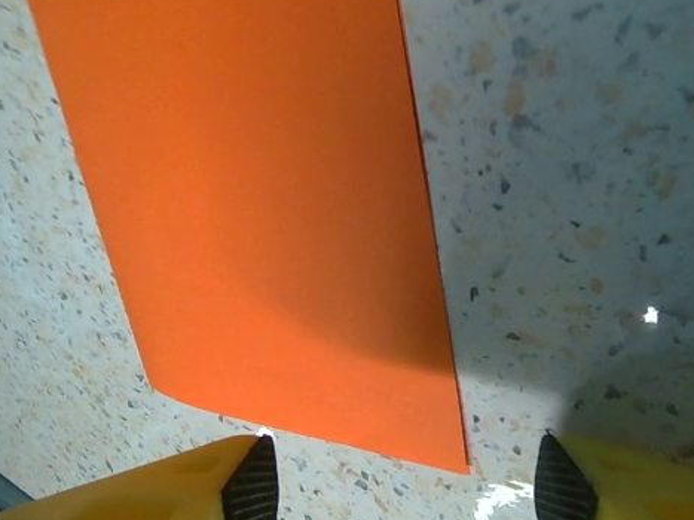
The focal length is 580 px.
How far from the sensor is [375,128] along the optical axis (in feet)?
0.30

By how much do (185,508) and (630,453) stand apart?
58mm

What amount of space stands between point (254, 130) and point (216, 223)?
26 millimetres

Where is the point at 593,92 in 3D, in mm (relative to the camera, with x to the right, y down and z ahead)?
(30, -21, 68)

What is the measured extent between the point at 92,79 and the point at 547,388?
4.54 inches

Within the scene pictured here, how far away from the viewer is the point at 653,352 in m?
0.08

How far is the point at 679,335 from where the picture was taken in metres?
0.07

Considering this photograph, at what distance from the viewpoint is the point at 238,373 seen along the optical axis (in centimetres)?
14.0

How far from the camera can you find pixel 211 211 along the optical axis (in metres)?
0.12

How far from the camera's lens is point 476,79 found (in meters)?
0.08

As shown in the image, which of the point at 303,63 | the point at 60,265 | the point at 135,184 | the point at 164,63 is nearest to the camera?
the point at 303,63

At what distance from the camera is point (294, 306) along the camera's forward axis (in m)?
0.12

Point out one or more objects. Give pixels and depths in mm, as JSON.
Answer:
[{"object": "paper", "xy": [248, 152], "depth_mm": 111}]

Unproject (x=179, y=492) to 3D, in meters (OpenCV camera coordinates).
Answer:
(-0.020, 0.028, 0.073)

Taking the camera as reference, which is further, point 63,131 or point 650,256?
point 63,131

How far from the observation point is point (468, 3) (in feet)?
0.24

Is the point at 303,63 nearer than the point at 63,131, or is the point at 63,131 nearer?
the point at 303,63
